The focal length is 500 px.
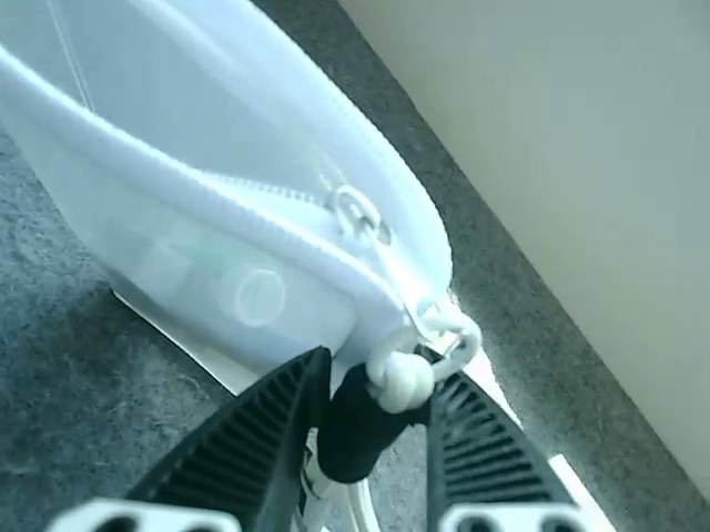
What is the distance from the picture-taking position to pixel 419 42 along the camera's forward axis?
46.5cm

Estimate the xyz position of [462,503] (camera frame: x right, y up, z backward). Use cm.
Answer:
(1.5, -3.7, -7.9)

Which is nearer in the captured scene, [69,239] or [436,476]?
[436,476]

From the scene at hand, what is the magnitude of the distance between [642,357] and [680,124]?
0.189m

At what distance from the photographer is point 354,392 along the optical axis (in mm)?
111

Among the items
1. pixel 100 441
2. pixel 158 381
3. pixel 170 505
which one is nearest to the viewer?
pixel 170 505

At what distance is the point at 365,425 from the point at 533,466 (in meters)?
0.039

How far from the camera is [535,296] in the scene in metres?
0.439

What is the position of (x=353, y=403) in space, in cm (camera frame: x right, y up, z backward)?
(-0.3, -3.1, -11.1)

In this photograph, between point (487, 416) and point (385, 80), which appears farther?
point (385, 80)

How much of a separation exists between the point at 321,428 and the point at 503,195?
0.381 meters

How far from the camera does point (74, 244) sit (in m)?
0.267

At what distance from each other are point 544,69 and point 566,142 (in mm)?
60

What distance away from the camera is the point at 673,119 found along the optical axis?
34.4cm

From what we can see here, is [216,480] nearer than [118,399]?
Yes

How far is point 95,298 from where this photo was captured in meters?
0.259

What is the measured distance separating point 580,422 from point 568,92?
257mm

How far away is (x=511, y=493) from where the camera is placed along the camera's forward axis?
81 mm

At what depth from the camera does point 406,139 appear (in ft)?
1.499

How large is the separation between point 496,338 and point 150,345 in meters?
0.250

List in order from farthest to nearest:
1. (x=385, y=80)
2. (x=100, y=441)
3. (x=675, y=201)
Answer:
(x=385, y=80)
(x=675, y=201)
(x=100, y=441)

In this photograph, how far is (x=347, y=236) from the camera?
0.117 meters

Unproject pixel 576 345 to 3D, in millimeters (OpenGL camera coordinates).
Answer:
(180, -68, -434)
